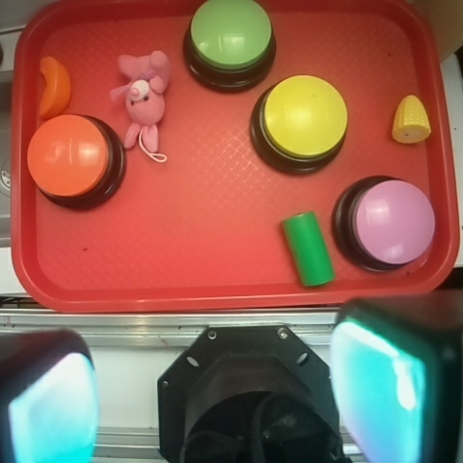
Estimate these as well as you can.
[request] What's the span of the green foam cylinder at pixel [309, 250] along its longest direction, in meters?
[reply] 0.065 meters.
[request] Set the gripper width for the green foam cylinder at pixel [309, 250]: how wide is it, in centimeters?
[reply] 3.0 centimeters.
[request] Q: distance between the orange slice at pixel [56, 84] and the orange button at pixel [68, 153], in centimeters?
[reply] 7.5 centimeters.
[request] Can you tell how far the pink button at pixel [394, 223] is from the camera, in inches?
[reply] 10.6 inches.
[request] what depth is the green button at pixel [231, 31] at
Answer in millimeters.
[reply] 265 millimeters.
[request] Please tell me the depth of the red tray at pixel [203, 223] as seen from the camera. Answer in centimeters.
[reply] 29.5 centimeters.
